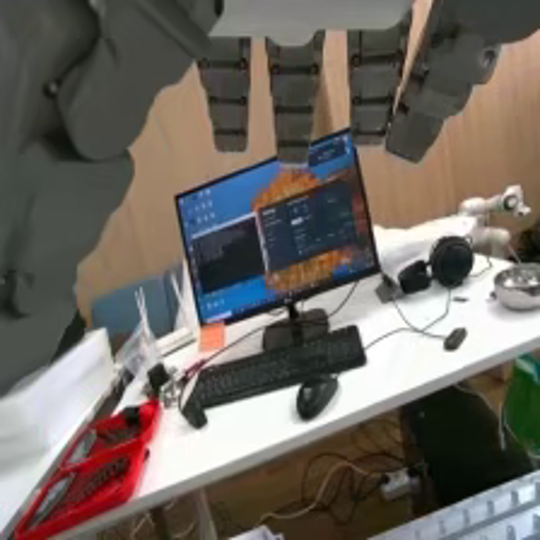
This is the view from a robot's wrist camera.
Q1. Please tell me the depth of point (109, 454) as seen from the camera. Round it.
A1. Estimated at 70 centimeters.

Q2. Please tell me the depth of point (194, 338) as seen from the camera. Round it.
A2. Estimated at 124 centimeters.

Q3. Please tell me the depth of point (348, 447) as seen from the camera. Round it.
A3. Estimated at 169 centimeters.

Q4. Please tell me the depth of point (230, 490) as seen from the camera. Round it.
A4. Estimated at 169 centimeters.

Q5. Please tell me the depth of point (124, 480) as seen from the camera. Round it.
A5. Estimated at 64 centimeters.

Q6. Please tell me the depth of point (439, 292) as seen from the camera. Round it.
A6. Estimated at 92 centimeters.

